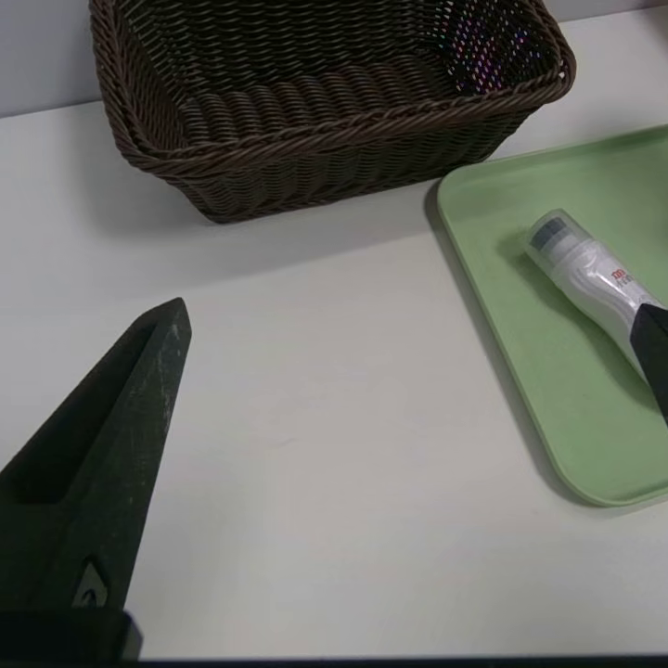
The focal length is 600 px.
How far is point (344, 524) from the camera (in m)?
0.340
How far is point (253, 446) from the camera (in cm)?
36.2
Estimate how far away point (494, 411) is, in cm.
37.5
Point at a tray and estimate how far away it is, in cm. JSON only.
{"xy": [633, 182], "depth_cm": 46.9}
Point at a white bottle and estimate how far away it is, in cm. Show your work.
Location: (571, 256)
Endpoints: (579, 309), (623, 268)
Size in the image = √((623 − 579)² + (309 − 268)²) = 60 px
Real size ≈ 3.8 cm
Depth = focal length × real size ÷ size in the image = 600 × 3.8 ÷ 60 = 38.0 cm
